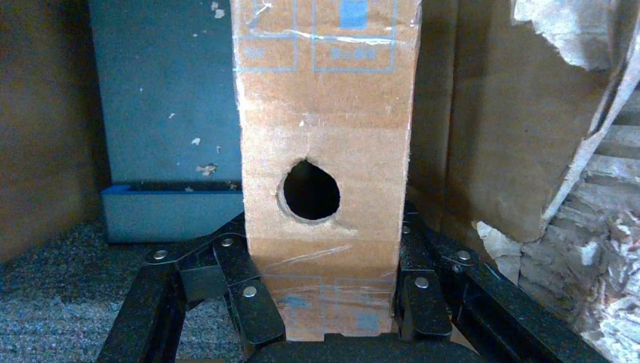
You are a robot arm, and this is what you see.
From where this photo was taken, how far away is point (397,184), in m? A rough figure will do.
Looks like 0.10 m.
